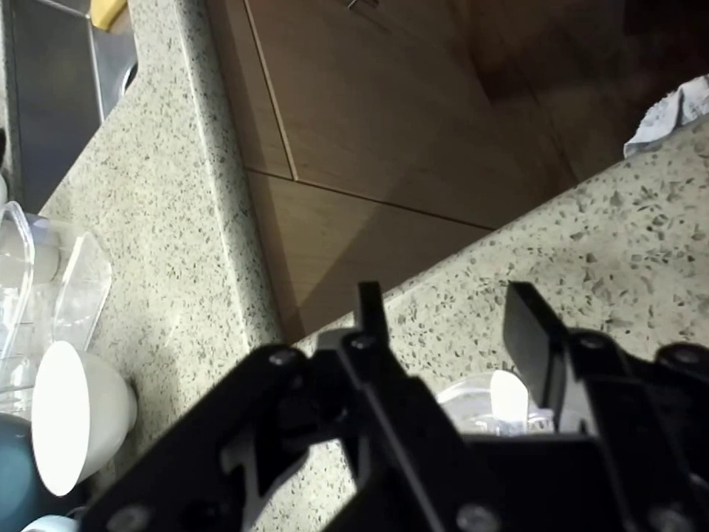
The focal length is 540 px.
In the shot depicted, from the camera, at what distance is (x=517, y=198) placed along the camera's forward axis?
986mm

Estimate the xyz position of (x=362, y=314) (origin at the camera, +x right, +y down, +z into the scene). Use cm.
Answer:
(0.2, 1.3, 14.7)

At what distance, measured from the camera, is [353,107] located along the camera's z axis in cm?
68.9

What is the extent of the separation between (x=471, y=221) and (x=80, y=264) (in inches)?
20.43

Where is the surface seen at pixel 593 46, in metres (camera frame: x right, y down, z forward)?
(0.482, -0.442, 1.100)

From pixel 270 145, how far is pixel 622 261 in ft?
1.247

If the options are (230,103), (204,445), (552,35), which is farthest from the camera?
(552,35)

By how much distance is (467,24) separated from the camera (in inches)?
50.98

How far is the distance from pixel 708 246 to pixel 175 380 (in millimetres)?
385

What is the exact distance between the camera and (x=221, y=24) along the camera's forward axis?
1.787 ft

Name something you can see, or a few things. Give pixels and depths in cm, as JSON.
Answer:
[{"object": "grey towel", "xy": [688, 103], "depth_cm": 28.5}]

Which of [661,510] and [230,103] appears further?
[230,103]

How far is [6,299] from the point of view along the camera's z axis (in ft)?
2.026

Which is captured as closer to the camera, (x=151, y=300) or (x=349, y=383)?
(x=349, y=383)

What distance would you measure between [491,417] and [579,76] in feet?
3.449

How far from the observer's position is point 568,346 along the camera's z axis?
12.7 centimetres

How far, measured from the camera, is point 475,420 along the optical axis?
0.260 meters

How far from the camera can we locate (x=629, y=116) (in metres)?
1.044
